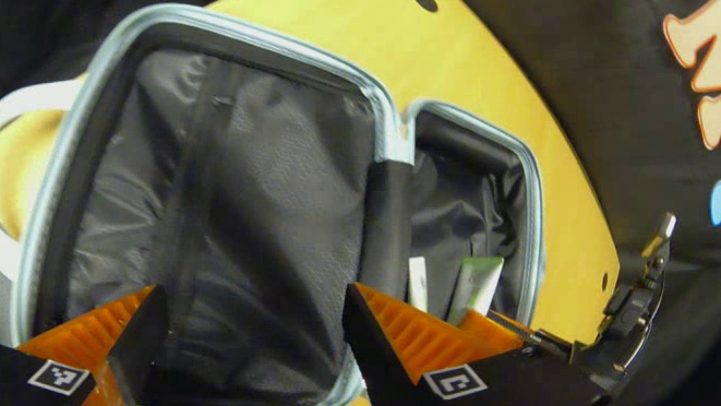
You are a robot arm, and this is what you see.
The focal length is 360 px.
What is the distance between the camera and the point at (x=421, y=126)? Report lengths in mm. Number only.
326

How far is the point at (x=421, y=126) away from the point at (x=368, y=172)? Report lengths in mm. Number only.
94

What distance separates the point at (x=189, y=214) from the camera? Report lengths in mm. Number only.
201

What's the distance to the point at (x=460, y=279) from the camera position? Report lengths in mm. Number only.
378

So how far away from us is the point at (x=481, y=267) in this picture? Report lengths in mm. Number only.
377

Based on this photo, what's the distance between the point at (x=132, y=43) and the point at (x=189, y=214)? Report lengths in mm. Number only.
140

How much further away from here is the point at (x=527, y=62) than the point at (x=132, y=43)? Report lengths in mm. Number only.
408

